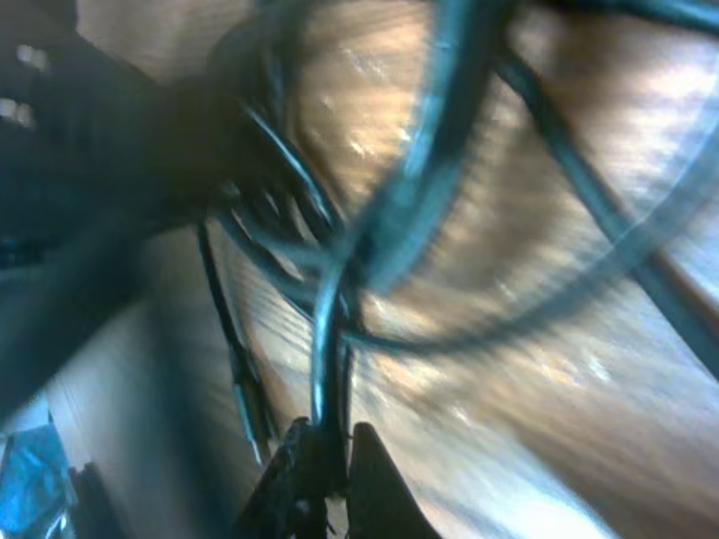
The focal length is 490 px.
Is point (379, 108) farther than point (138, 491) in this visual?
No

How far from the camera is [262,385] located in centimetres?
17.8

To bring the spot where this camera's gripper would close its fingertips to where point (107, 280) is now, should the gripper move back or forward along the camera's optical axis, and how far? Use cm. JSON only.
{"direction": "forward", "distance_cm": 1.8}

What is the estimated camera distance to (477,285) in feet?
0.344

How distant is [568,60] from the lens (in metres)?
0.088

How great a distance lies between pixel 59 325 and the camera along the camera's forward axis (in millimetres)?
110

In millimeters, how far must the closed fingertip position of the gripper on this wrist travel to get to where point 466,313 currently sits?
38

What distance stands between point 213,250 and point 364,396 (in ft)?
0.339

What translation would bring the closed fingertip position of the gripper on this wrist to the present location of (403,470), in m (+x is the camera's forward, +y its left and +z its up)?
(0.029, -0.014, -0.017)

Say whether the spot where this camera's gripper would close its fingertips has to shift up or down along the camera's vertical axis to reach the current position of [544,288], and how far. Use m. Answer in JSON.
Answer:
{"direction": "up", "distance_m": 0.031}

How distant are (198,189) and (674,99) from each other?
0.316 feet

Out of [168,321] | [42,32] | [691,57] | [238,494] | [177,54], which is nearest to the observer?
[691,57]

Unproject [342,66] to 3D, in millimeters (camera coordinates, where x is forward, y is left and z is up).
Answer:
(135, 5, 57)

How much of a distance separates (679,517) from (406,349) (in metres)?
0.062

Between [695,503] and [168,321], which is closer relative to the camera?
[695,503]

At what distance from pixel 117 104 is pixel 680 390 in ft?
0.411

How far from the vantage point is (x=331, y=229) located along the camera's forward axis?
138 mm

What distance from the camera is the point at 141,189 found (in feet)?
0.341

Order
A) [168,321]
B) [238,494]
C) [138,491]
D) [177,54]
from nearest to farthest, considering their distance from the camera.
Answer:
1. [238,494]
2. [177,54]
3. [168,321]
4. [138,491]

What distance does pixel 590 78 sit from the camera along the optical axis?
0.085m

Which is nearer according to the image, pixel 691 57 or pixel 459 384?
pixel 691 57

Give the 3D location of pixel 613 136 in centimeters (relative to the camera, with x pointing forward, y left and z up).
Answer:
(8.3, -4.3, 2.2)

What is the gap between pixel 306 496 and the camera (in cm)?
6.4

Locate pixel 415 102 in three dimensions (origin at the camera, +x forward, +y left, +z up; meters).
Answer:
(0.115, -0.013, 0.040)

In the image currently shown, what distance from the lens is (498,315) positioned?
101 millimetres

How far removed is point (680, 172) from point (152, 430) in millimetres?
292

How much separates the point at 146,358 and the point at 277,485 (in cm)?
24.8
